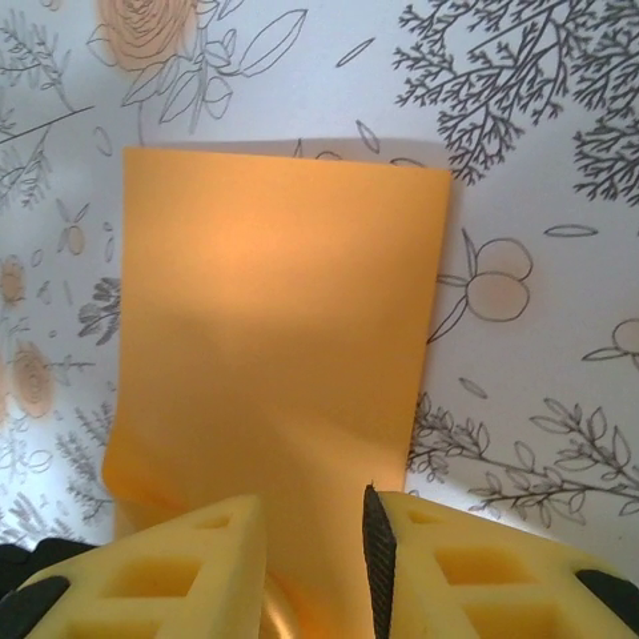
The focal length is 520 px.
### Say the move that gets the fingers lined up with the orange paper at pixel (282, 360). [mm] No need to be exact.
8 to the left / 13 up

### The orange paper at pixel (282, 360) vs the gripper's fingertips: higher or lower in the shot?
higher

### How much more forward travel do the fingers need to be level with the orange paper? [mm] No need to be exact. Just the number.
35

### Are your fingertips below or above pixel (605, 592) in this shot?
above

